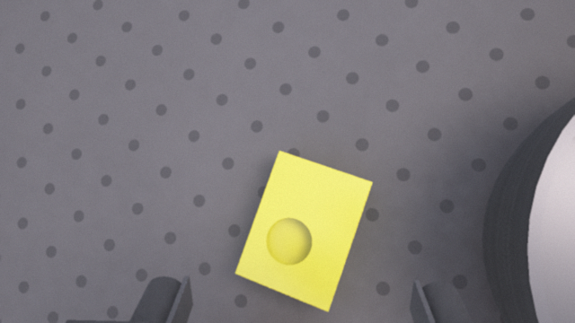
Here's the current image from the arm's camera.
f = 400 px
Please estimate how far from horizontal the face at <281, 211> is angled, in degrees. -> 0
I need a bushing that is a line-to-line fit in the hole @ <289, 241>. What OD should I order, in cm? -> 2.6
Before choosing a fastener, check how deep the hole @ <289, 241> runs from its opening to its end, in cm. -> 0.9
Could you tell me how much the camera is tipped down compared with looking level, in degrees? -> 78
